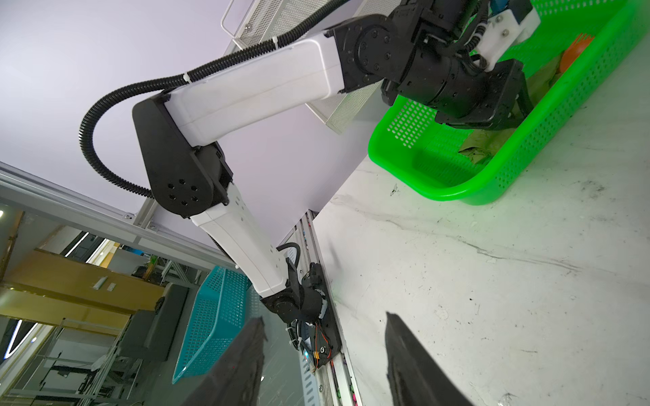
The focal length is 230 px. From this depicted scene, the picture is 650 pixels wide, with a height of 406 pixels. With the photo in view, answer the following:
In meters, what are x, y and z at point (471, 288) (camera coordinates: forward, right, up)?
(0.300, 0.197, -0.114)

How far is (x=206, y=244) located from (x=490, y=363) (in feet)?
2.448

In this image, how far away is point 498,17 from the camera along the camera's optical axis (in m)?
0.266

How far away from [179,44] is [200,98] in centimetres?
36.0

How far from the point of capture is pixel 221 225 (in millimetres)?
311

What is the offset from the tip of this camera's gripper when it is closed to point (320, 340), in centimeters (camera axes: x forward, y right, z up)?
(35.3, -0.1, -21.3)

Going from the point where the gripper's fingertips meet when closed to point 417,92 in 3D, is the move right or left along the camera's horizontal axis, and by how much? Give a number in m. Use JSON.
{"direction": "right", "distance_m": 0.113}

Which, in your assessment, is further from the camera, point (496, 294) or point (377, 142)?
point (377, 142)

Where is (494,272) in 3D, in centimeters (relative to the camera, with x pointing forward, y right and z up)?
(29.0, 21.9, -9.0)

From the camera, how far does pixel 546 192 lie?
0.284 m

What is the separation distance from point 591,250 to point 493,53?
0.229 metres

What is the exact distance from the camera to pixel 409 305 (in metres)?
0.354

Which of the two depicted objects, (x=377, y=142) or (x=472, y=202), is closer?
(x=472, y=202)

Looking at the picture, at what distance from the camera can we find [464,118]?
0.293 m

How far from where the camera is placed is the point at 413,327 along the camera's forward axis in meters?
0.335

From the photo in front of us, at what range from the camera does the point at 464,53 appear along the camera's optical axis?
265 millimetres

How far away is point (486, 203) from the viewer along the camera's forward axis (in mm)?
330

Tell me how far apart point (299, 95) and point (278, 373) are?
1.800 ft

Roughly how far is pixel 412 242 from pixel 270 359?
438 millimetres

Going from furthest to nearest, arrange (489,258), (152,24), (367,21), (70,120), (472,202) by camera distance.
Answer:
(70,120) > (152,24) > (472,202) > (489,258) > (367,21)

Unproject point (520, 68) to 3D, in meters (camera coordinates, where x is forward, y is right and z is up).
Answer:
(0.250, 0.219, 0.132)

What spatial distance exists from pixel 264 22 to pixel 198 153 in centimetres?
34.2

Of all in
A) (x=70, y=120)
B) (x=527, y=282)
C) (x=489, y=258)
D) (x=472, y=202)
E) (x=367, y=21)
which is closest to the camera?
(x=367, y=21)

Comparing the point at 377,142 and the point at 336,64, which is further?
the point at 377,142

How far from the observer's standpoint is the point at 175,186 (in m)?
0.259

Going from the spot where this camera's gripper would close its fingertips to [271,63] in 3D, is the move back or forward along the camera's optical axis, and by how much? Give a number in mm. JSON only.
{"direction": "forward", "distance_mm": 134}

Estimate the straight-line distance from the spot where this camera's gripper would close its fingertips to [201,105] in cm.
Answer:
23.3
